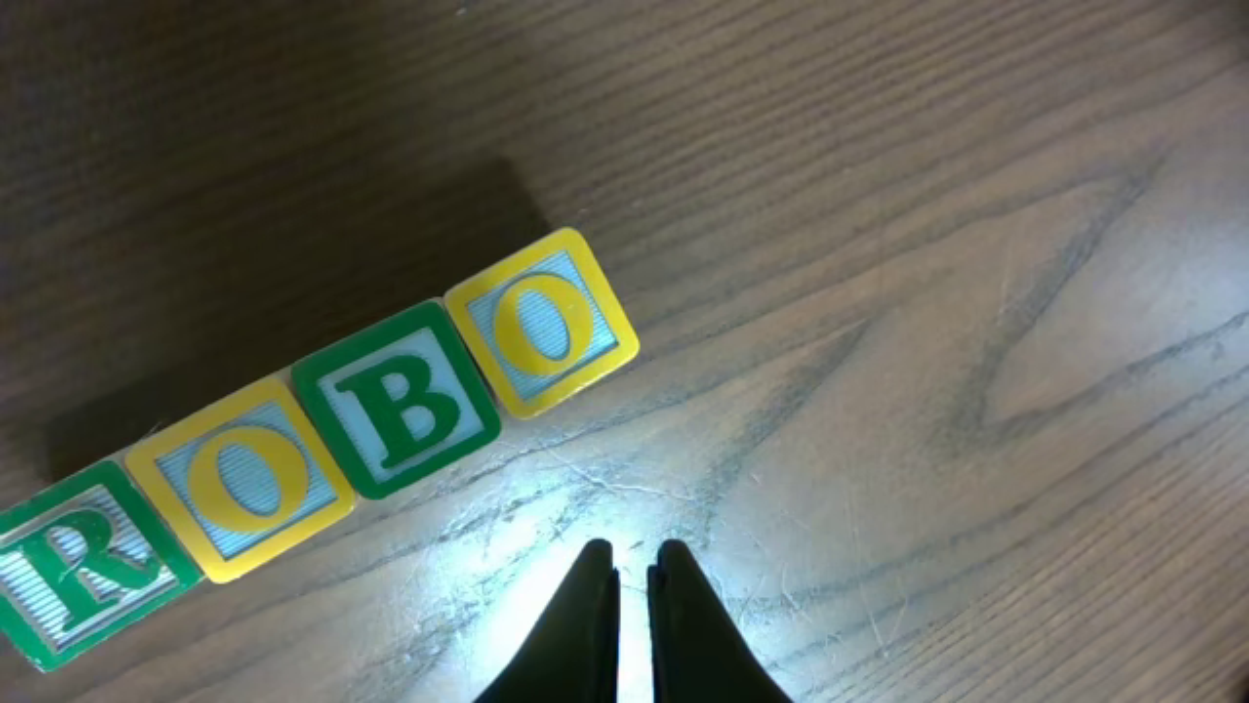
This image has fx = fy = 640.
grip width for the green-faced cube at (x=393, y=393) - 3.0 cm
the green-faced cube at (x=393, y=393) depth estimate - 11.9 cm
